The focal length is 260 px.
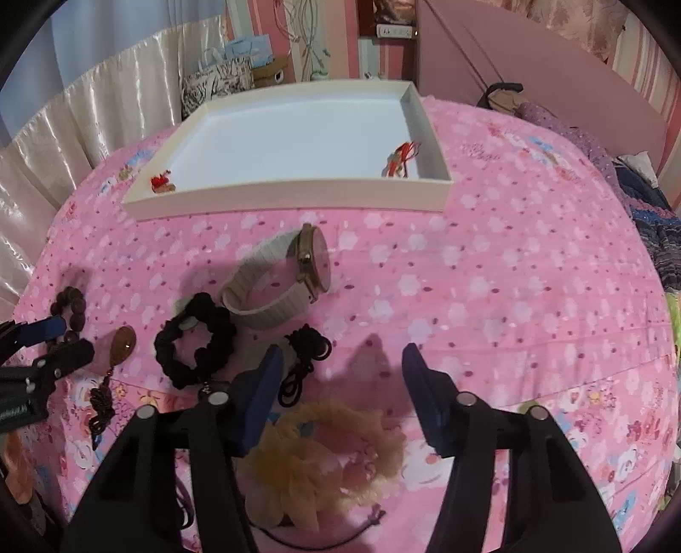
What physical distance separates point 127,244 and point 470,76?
121.0 cm

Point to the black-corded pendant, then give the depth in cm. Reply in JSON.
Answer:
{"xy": [304, 353], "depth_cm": 14.7}

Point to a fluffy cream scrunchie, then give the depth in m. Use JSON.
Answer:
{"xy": [324, 460], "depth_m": 0.092}

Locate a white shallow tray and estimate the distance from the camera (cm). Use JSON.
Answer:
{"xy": [290, 194], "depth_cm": 19.9}

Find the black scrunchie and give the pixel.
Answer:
[196, 345]

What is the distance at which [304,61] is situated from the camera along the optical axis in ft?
2.793

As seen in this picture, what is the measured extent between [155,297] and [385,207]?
0.210m

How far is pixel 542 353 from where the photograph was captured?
0.451 feet

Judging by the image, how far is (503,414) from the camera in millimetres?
67

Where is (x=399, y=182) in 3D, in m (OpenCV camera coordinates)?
(0.043, -0.071, 0.180)

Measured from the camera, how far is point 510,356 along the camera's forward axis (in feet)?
0.463

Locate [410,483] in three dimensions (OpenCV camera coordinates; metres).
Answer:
(0.039, 0.114, 0.110)

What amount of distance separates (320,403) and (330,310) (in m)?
0.061

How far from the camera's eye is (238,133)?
29.8 cm

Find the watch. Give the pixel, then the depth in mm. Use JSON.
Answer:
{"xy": [281, 277], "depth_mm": 185}

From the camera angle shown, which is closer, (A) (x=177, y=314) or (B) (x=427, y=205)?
(A) (x=177, y=314)

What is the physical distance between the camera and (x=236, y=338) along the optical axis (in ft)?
0.532

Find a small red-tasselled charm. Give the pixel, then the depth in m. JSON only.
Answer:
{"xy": [162, 181], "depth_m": 0.252}

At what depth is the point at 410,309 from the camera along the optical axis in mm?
165

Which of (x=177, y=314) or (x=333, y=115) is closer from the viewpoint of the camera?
(x=177, y=314)

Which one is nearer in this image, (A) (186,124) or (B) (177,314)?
(B) (177,314)

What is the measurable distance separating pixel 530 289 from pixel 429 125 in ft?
0.600

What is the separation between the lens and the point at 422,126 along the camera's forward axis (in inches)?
9.42
